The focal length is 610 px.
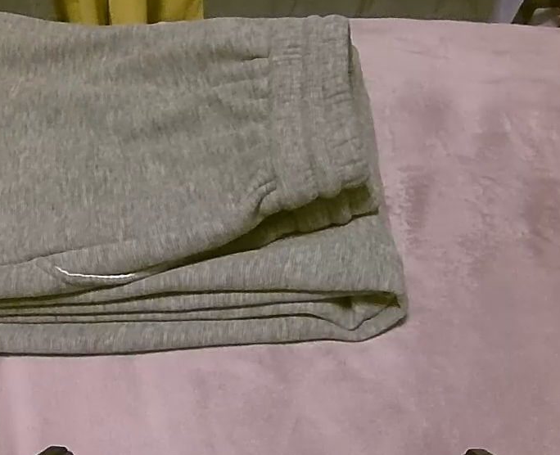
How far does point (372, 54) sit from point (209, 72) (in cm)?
19.4

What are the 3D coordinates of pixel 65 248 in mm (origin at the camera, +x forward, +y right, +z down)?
(287, -105, 8)

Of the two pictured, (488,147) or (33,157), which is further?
(488,147)

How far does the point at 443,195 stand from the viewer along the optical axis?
1.296 ft

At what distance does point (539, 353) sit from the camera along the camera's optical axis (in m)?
0.321

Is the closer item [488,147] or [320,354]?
[320,354]

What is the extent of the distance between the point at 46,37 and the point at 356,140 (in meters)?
0.239

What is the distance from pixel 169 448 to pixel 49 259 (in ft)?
0.354

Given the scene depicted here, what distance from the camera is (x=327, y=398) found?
0.966 ft

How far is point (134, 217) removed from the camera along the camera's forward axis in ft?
0.974

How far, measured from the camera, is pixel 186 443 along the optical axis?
274 mm

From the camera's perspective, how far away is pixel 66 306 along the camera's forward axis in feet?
0.953

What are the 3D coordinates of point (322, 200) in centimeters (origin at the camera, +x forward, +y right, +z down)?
(30.0, 2.1, -1.4)

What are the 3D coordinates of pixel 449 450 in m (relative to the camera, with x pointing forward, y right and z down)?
(0.278, 0.084, 0.108)

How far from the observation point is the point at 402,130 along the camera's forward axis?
43.3cm

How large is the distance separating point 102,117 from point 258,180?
0.369 ft

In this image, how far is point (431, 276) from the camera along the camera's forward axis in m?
0.352

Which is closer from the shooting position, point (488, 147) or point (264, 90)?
point (264, 90)

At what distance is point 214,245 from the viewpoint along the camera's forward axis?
0.943 ft

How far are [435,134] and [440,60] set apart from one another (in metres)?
0.102

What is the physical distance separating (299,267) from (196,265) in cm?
5.0
